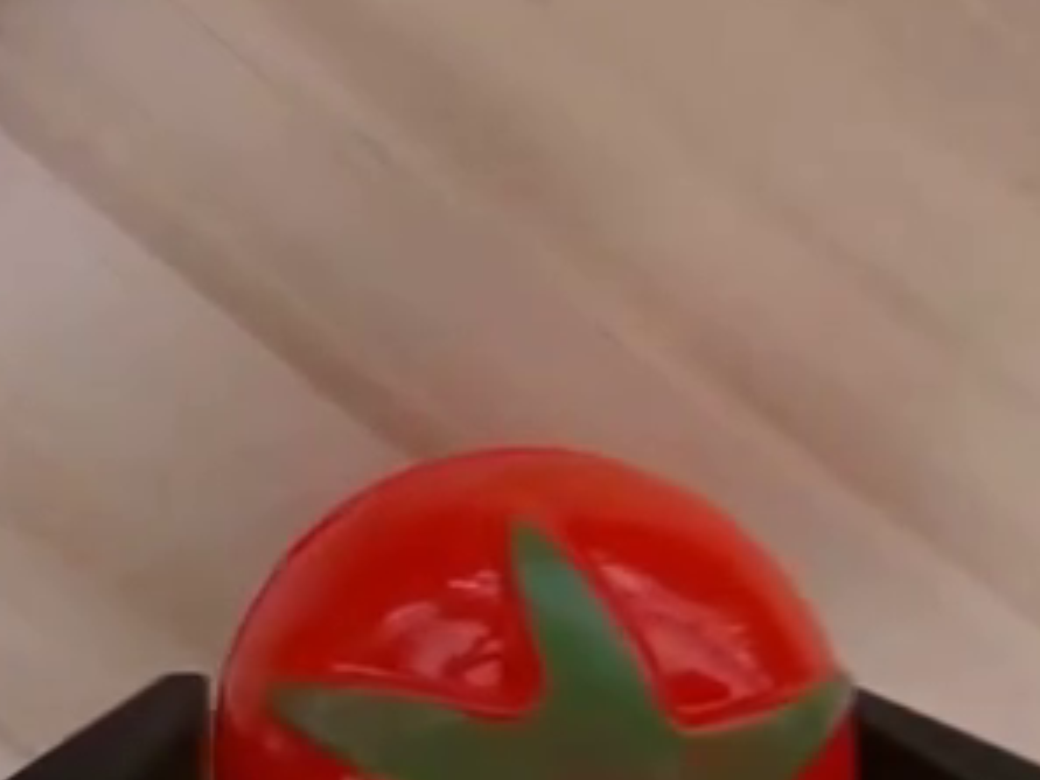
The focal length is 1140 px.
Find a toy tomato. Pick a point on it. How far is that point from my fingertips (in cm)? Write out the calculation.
Where the fingertips would meet: pixel (505, 735), depth ≈ 10.9 cm
Toy tomato: pixel (534, 757), depth ≈ 8.2 cm
Forward = object depth - fingertip depth = 8.2 - 10.9 = -2.7 cm
Right of the fingertips ≈ -0.1 cm
Down from the fingertips ≈ -0.3 cm
Straight-line distance = √(forward² + right² + down²) = √((-2.7)² + (-0.1)² + (-0.3)²) = 2.7 cm
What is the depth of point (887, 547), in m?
0.128
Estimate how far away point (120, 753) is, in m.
0.088
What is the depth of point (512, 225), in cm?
11.9
